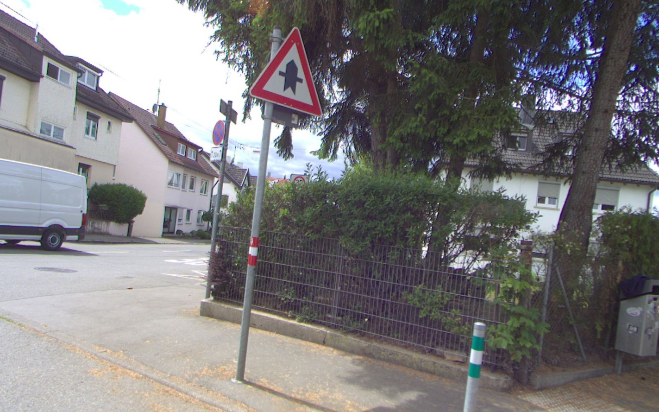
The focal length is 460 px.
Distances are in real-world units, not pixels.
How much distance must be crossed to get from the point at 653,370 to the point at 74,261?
1290 cm

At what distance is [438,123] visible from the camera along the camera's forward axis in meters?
5.79

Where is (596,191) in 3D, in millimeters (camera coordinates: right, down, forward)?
(3505, -181, 6083)

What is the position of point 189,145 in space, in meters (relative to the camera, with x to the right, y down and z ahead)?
(-12.21, -5.00, 39.86)

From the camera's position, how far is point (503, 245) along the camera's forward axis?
4823 millimetres

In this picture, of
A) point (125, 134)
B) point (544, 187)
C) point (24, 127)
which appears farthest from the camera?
point (125, 134)

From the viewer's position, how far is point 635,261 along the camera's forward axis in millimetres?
5610

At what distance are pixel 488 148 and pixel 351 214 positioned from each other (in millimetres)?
1819

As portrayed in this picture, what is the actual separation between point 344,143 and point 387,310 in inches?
244

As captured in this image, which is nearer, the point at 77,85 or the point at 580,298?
the point at 580,298

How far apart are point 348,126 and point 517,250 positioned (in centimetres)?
628

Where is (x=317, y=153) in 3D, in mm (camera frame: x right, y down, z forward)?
(-303, -1289, 11814)

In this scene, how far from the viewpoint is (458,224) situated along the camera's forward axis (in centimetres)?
484

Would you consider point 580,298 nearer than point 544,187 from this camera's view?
Yes

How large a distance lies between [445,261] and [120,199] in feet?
82.3

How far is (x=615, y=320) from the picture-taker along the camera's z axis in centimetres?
555

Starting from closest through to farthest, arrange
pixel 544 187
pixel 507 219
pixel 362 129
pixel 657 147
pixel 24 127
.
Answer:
pixel 507 219 < pixel 657 147 < pixel 362 129 < pixel 24 127 < pixel 544 187

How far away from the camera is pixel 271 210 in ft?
20.9

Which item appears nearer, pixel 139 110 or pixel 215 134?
pixel 215 134

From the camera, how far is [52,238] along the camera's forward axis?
14.4 metres

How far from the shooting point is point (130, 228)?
28123mm

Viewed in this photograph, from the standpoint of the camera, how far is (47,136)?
22641mm

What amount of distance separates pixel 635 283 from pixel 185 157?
3801cm
